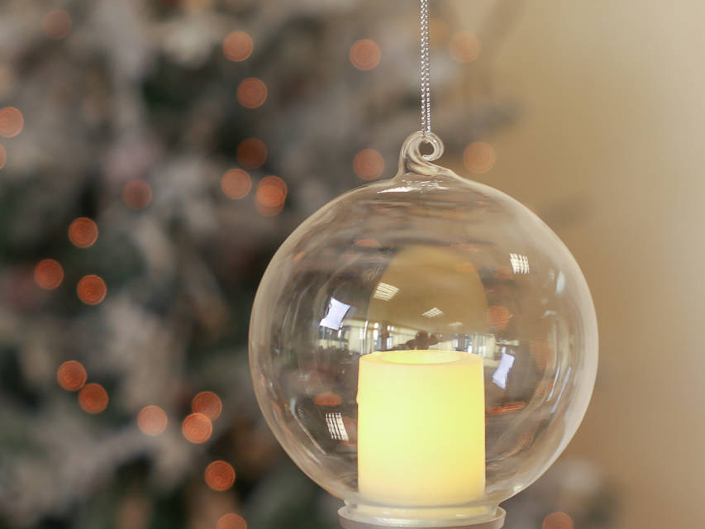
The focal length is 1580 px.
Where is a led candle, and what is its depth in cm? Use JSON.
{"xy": [421, 427], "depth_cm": 46.7}
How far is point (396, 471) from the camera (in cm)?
46.5
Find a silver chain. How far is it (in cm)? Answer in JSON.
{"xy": [425, 13], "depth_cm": 50.6}
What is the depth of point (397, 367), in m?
0.47
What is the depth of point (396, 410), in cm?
46.9
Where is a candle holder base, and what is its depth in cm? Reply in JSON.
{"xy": [419, 526], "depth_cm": 45.6}
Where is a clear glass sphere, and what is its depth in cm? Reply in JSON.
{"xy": [422, 350], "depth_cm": 46.5}
